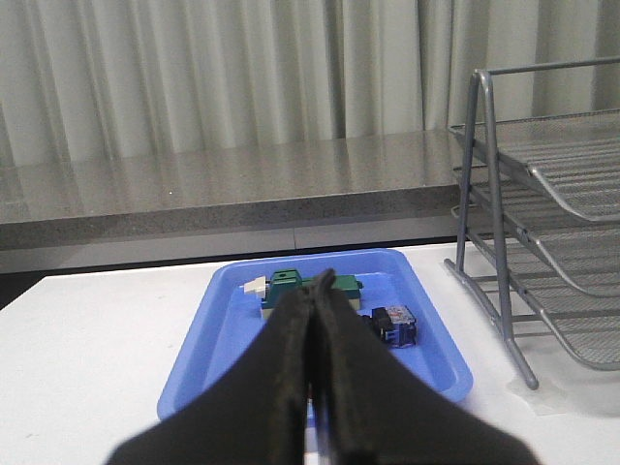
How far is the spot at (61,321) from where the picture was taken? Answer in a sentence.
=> Seen from the camera, the spot at (61,321) lies at a depth of 24.5 inches.
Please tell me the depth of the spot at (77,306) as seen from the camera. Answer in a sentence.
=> The picture puts the spot at (77,306) at a depth of 26.0 inches.
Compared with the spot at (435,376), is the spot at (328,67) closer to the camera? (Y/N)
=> N.
